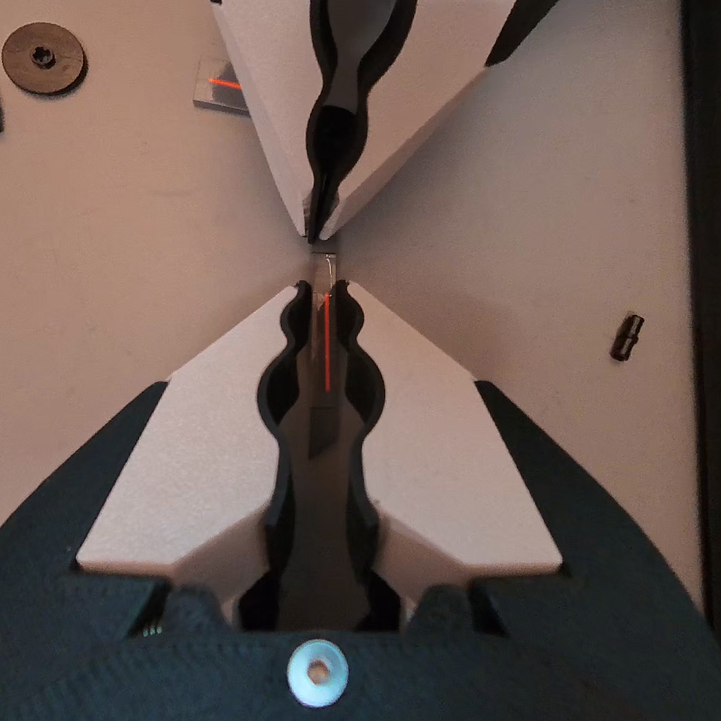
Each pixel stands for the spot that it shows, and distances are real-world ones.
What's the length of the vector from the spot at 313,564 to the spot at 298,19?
Roughly 5.5 inches.

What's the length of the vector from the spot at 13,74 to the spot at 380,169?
Roughly 4.7 inches.

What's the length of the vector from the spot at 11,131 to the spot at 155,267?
Roughly 2.4 inches.

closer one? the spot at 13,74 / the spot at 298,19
The spot at 298,19.

